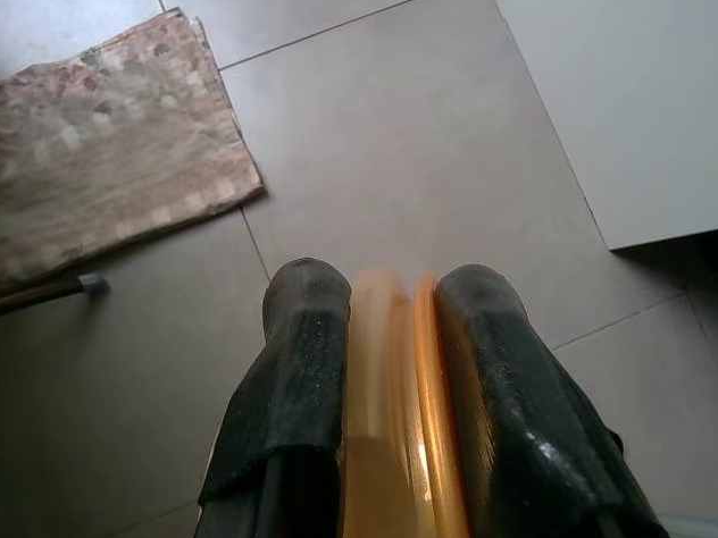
From the viewpoint of this photo, the orange plate near (393,395) is 79 millimeters away.
The depth of the patterned mat near (110,133) is 701 millimeters.
From the lens, pixel (55,263) is about 665 millimeters away.
